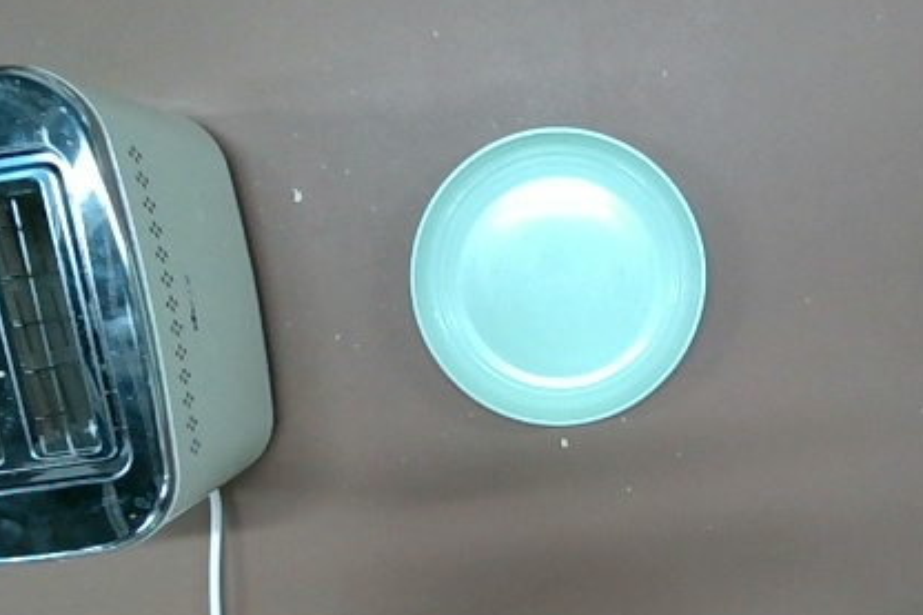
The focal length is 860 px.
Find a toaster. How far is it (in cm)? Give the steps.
Location: (54, 338)
Endpoints: (7, 66), (88, 550)
Size in the image = √((88 − 7)² + (550 − 66)²) = 491 px
Physical size ≈ 24.3 cm
Distance from the camera = focal length × physical size / size in the image = 860 × 24.3 / 491 = 42.6 cm
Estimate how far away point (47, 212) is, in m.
0.418
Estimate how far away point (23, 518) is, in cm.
44.5
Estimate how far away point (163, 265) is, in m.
0.456
